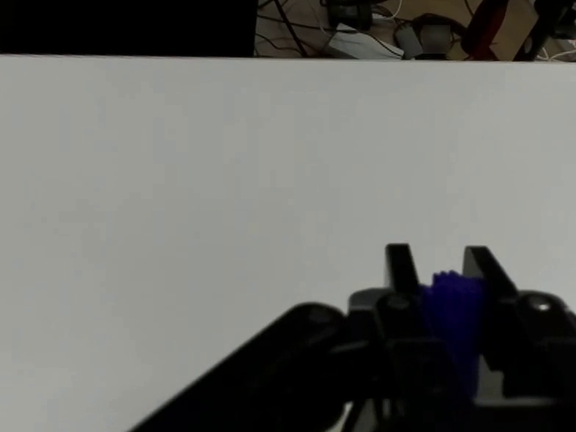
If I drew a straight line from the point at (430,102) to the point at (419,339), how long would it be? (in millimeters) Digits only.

247

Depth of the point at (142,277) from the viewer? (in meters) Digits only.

0.245

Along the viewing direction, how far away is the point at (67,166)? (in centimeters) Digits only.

26.9

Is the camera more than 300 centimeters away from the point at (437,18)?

no

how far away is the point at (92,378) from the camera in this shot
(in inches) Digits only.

8.7

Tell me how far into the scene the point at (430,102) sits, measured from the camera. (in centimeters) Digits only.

32.4

